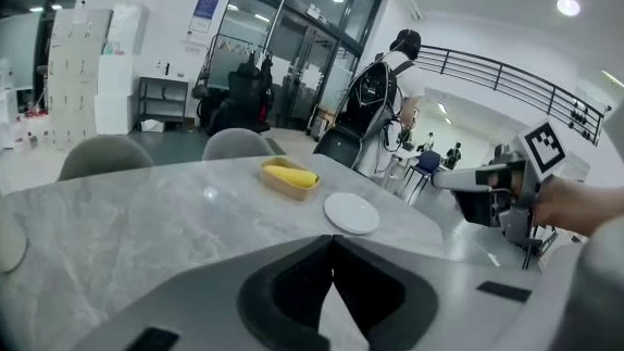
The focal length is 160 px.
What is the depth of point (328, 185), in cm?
57.0
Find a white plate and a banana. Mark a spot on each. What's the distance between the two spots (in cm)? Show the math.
White plate: pixel (351, 211), depth: about 46.2 cm
Banana: pixel (289, 176), depth: about 45.2 cm
Gap across the image: about 20.4 cm
Depth gap = 46.2 - 45.2 = 1.0 cm
Straight-line distance = sqrt(gap across the image^2 + depth gap^2) = sqrt(20.4^2 + 1.0^2) = 20.4 cm
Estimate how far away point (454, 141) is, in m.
4.25
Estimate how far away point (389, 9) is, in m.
3.54
